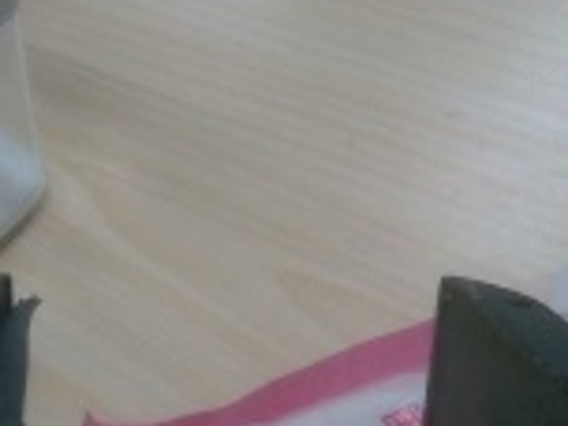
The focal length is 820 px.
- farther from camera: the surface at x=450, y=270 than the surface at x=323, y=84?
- no
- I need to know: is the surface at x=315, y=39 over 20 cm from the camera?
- yes
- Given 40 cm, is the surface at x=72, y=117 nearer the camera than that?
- yes
